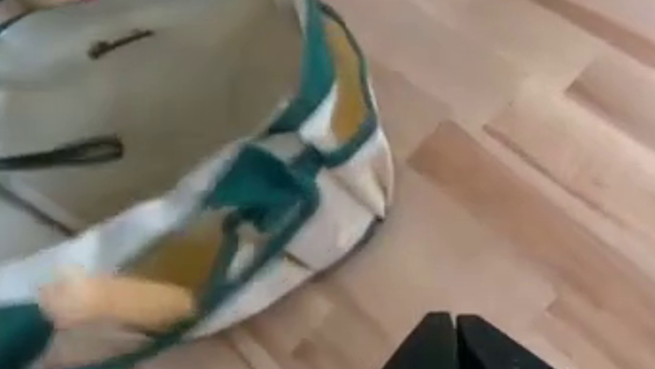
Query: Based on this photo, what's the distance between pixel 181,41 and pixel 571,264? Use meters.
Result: 0.221 m.
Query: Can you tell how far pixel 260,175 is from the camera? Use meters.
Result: 0.252 m.
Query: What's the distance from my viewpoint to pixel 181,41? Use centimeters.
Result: 29.8 cm.
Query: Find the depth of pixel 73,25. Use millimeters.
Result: 290 mm.
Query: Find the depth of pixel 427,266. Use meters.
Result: 0.337 m.
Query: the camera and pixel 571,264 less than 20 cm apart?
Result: No.
